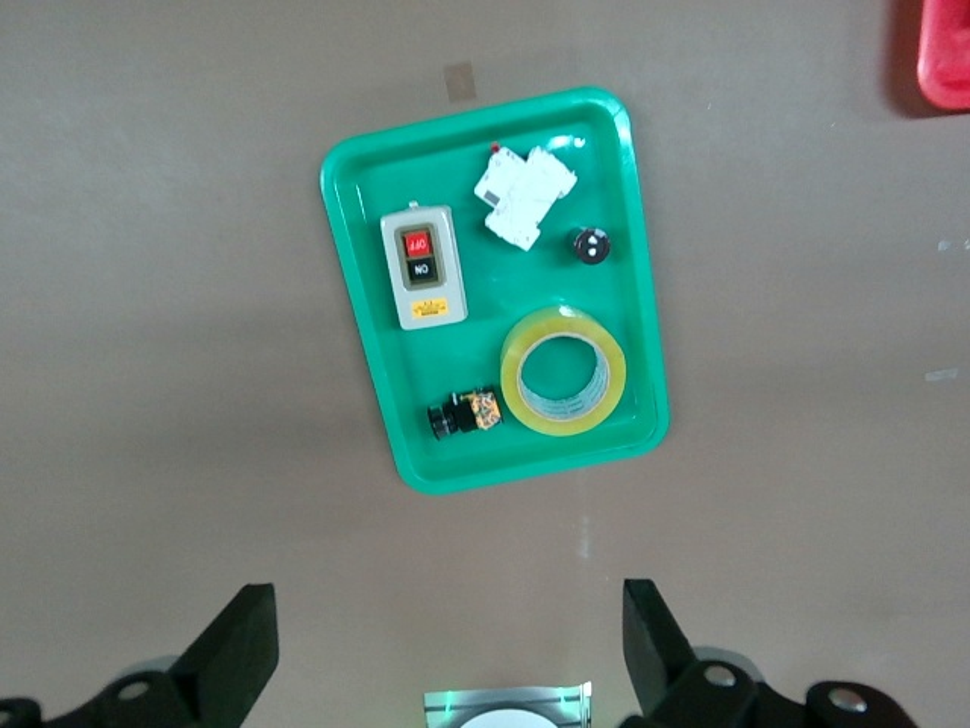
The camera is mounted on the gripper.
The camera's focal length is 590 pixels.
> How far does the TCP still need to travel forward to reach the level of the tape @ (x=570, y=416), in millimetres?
374 millimetres.
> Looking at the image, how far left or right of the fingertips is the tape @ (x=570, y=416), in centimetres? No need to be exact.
Right 8 centimetres.
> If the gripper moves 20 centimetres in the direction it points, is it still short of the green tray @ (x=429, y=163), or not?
Yep.
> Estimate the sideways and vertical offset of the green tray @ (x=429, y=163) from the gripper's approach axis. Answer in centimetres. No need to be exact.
Left 4 centimetres, then up 21 centimetres.
